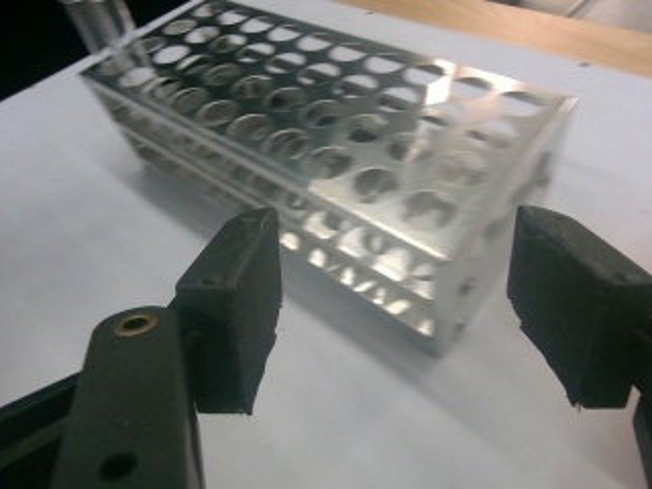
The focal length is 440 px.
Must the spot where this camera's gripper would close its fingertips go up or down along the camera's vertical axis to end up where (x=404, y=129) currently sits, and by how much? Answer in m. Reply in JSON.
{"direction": "up", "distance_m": 0.053}

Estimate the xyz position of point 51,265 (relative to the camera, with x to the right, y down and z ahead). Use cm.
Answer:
(-16.0, 1.3, 27.3)

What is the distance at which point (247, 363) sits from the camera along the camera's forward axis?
79mm

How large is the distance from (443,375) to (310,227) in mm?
87

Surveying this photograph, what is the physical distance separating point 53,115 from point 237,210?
23.7cm

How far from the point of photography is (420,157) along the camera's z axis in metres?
0.167

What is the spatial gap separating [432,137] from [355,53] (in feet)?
0.257

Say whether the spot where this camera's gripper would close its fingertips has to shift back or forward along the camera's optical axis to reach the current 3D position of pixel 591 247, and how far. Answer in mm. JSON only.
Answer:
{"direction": "back", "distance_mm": 32}

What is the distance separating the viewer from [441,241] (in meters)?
0.142

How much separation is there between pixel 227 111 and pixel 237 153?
0.032m

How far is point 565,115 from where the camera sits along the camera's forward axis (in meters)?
0.172

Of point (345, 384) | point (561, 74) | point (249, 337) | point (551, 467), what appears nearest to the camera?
point (249, 337)

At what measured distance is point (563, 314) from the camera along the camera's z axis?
0.266 feet

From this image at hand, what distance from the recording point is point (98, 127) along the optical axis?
363mm

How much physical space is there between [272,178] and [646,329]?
0.470 ft

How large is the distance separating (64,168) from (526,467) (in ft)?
1.134

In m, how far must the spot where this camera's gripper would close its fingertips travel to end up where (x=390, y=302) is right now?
0.089

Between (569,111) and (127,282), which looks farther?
(127,282)

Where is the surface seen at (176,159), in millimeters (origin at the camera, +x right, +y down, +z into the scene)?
(-83, -47, 256)

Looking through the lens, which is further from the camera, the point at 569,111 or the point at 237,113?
the point at 237,113

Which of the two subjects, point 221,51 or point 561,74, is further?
point 561,74

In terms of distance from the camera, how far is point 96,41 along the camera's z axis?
246mm

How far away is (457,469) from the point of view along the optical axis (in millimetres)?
164

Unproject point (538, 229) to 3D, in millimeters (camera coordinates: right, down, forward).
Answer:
(45, -3, 90)

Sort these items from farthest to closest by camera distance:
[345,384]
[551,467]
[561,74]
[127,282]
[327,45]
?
[561,74] > [127,282] > [327,45] > [345,384] > [551,467]

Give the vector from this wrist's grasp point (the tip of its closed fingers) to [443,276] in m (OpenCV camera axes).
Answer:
(0.020, 0.004, 0.033)

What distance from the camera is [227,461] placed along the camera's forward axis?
0.603 ft
